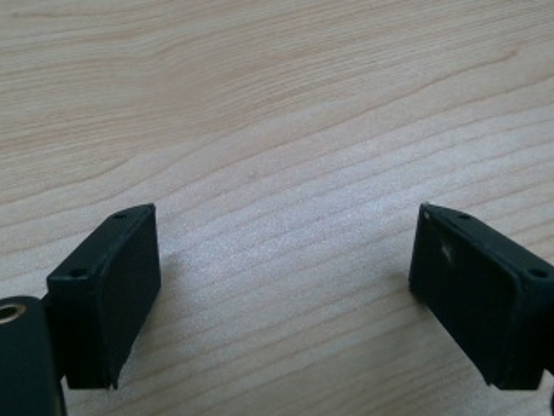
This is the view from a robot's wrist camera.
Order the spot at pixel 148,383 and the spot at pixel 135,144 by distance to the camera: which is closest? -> spot at pixel 148,383
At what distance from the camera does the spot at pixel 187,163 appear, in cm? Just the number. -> 12.7
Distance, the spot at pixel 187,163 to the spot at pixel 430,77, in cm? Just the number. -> 10.1
